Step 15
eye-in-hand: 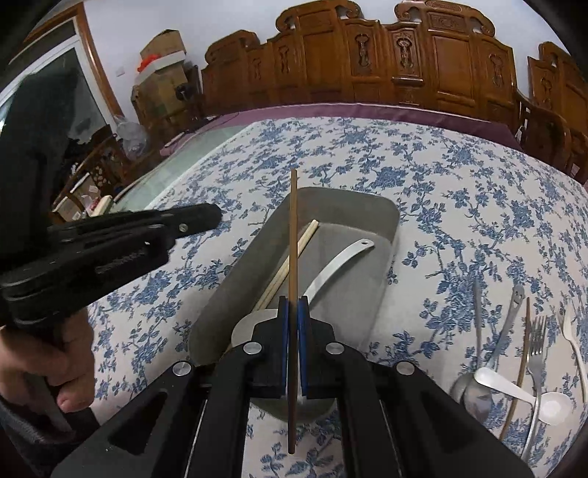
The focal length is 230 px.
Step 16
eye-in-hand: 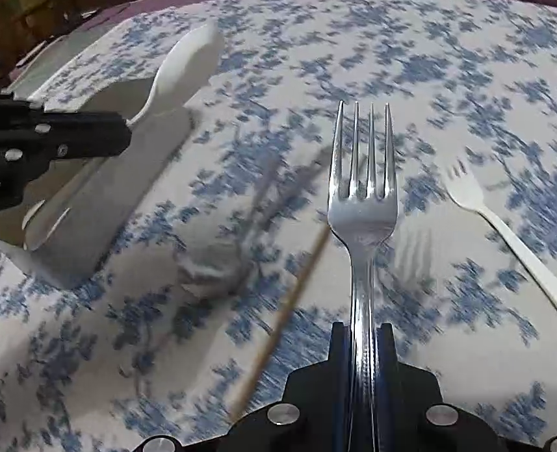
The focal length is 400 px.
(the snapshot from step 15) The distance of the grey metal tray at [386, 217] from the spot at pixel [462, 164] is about 0.26m.
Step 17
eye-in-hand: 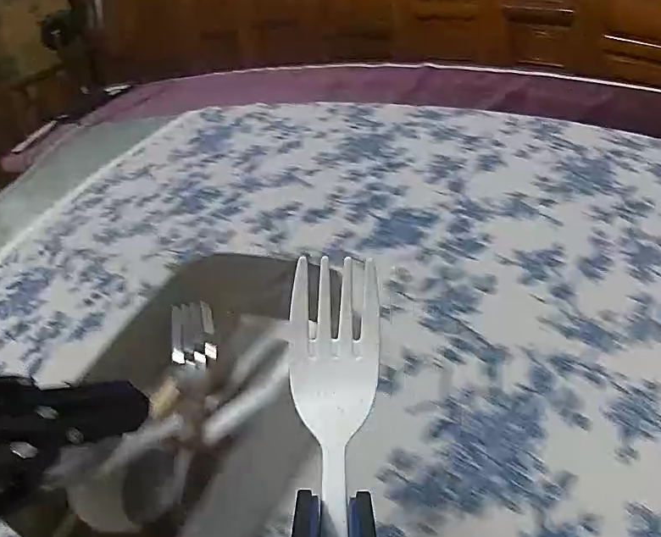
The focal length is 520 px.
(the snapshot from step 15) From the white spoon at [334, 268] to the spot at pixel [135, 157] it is 1.78m.
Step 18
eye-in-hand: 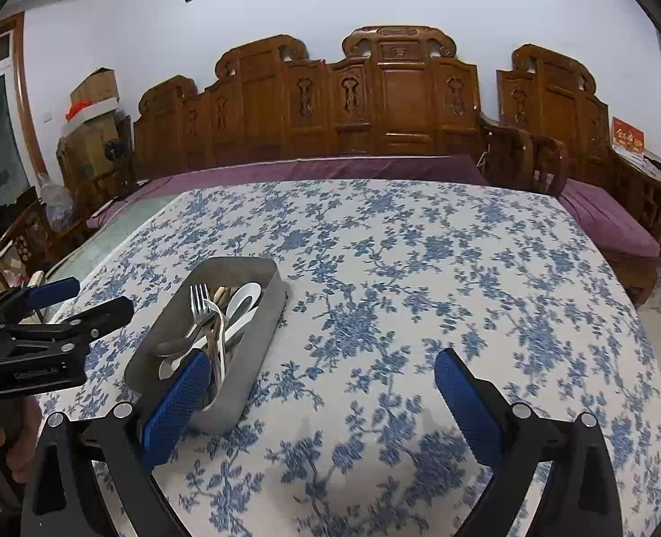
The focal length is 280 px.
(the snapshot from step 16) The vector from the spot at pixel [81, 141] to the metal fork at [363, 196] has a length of 0.12m.
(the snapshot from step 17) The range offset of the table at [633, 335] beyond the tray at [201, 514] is 0.10m.
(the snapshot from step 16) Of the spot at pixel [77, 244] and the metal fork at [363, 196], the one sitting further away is the spot at pixel [77, 244].
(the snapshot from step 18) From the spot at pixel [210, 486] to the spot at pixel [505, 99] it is 1.52m.
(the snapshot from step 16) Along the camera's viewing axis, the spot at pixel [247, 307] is 0.24m out.
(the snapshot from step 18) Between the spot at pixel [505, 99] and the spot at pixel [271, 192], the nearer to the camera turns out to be the spot at pixel [271, 192].
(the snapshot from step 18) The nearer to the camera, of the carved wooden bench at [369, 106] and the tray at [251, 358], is the tray.
